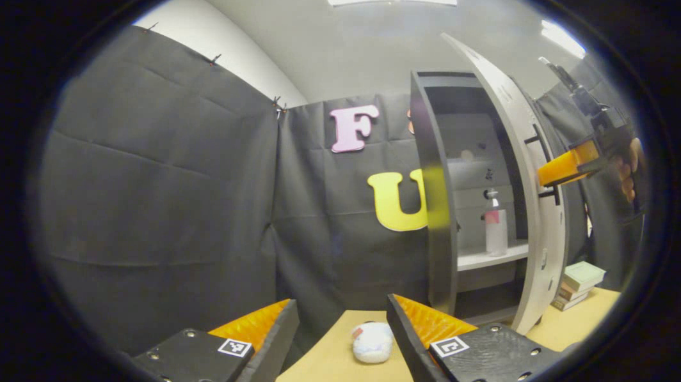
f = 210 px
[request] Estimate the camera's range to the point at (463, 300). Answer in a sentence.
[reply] The distance between the lens and the point at (463, 300) is 493 millimeters.
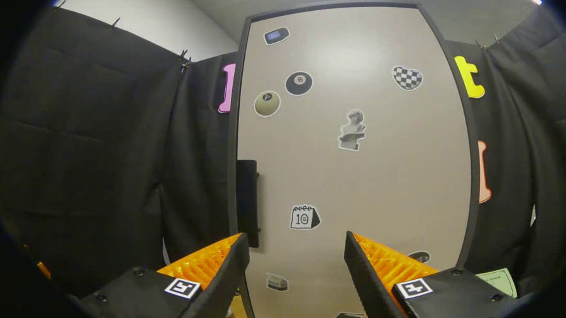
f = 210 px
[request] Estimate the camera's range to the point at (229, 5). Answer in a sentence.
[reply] The distance between the lens and the point at (229, 5) is 1577 millimeters.
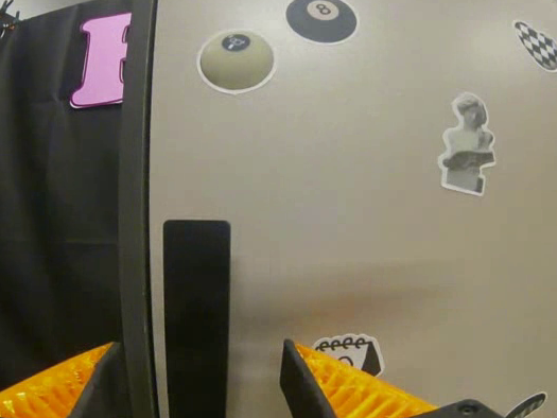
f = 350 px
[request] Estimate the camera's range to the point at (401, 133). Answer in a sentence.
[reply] The distance between the lens and the point at (401, 133) is 173 millimeters.
